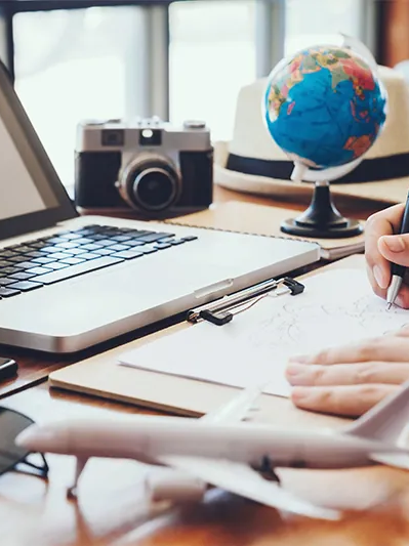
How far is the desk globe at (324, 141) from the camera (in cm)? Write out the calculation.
Edges: (329, 44), (315, 237)
True size ~ 23.0 cm
Size in the image = sqrt((329 - 315)**2 + (237 - 44)**2) = 194 px
Focal length ~ 990 px
Depth = focal length * true size / size in the image = 990 * 23.0 / 194 = 117.4 cm
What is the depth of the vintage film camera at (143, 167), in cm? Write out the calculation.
Edges: (74, 167), (213, 167)
True size ~ 18.5 cm
Size in the image = 213 - 74 = 139 px
Depth = focal length * true size / size in the image = 990 * 18.5 / 139 = 131.8 cm
